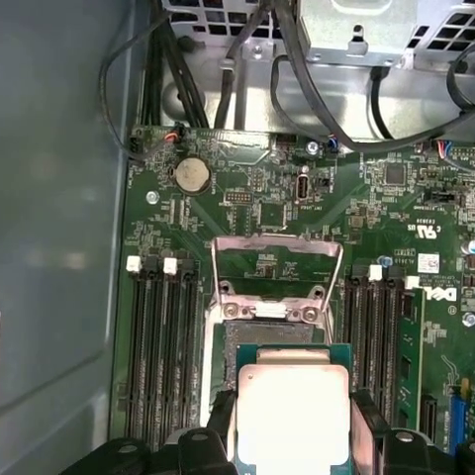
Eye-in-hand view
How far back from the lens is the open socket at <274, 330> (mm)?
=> roughly 230 millimeters
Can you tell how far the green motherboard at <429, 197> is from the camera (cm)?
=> roughly 23.6 centimeters
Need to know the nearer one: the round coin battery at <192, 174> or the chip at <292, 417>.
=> the chip
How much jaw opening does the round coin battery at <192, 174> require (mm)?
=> roughly 22 millimeters
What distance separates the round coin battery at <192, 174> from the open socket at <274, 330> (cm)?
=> roughly 10.3 centimeters
